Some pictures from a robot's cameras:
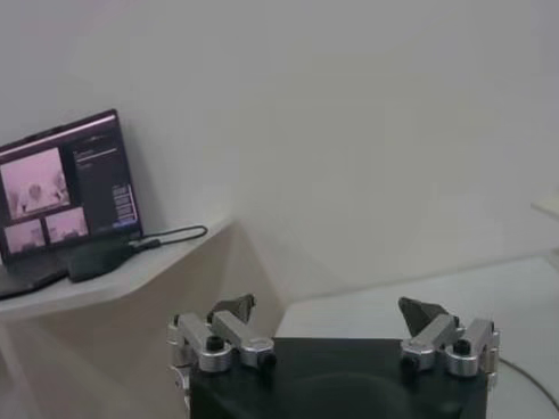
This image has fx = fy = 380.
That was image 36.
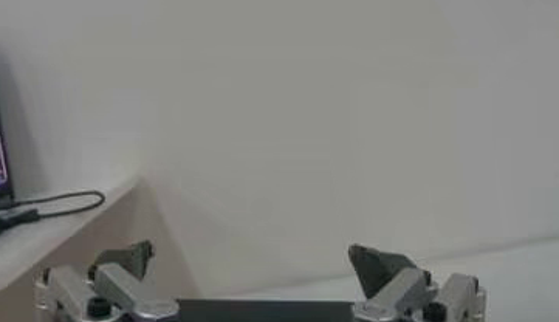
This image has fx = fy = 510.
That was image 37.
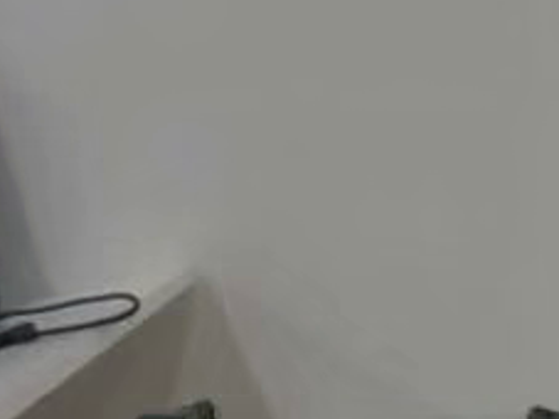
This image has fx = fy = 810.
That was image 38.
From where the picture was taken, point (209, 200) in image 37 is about 723 mm away.
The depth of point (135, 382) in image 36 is 916 mm.
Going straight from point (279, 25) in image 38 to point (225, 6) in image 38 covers 51 mm.
